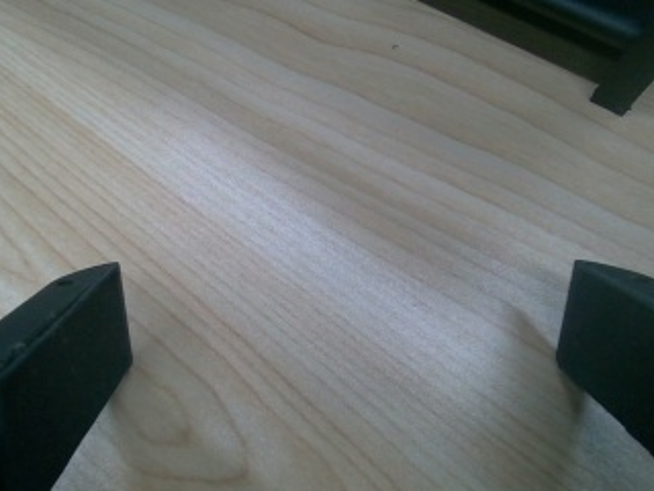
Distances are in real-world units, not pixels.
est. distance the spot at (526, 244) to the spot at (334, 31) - 0.089 meters
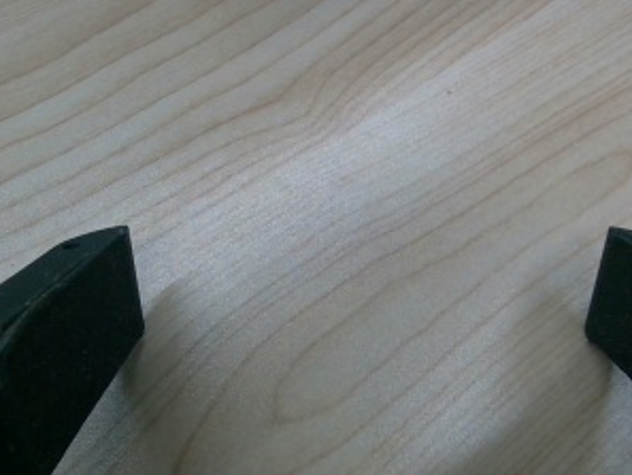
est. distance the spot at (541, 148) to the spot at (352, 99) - 0.049 meters
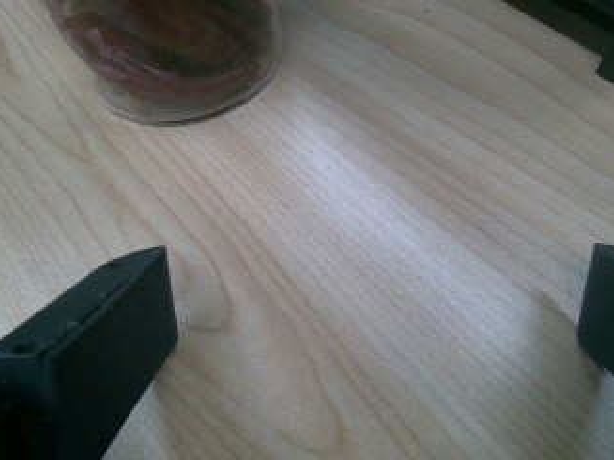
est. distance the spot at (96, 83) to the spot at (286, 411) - 0.107 meters
